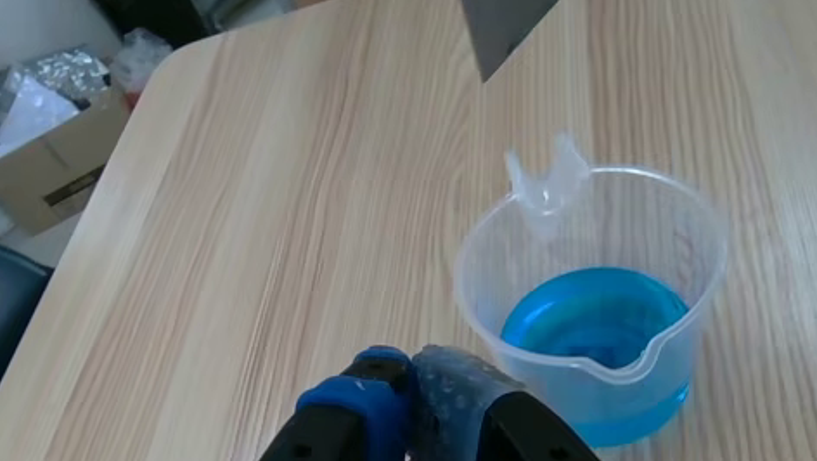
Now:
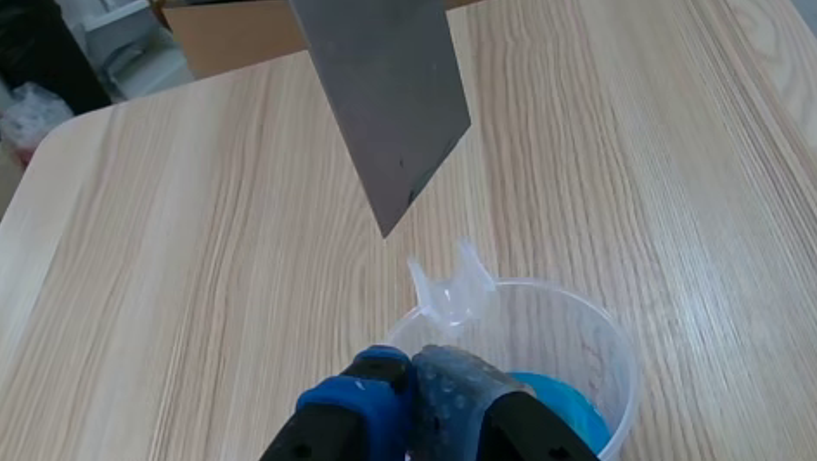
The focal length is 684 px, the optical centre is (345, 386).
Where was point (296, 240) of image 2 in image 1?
[395, 154]
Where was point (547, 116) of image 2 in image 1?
[658, 31]
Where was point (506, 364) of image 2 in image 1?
[596, 255]
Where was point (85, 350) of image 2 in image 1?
[193, 255]
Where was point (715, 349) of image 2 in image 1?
[816, 256]
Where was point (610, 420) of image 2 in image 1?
[696, 307]
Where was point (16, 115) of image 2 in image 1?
[125, 59]
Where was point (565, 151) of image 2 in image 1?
[674, 65]
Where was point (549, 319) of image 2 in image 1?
[642, 207]
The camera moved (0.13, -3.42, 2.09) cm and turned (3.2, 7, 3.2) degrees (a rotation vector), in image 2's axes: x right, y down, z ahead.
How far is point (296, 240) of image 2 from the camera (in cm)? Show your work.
Same point in image 1: (395, 154)
Lens distortion: small
With the camera's turn undone = (395, 154) rotated by (-3.2, -7, -3.2) degrees = (299, 196)
Shift in y = 196 - 240 = -44 px
Pixels from centre = 196 - 386 = -190 px
Depth = (focal length * move down - pixels from centre * move ahead) / shift = (684 * (-3.42) - (-190) * 2.09) / (-44) = (-2339.28 - (-397.1)) / (-44) = -1942.18 / (-44) = 44.1 cm
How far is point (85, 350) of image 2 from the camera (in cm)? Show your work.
Same point in image 1: (193, 255)
Lens distortion: small
With the camera's turn undone = (193, 255) rotated by (-3.2, -7, -3.2) degrees = (98, 302)
Shift in y = 302 - 350 = -48 px
Pixels from centre = 302 - 386 = -84 px
Depth = (focal length * move down - pixels from centre * move ahead) / shift = (684 * (-3.42) - (-84) * 2.09) / (-48) = (-2339.28 - (-175.56)) / (-48) = -2163.72 / (-48) = 45.1 cm
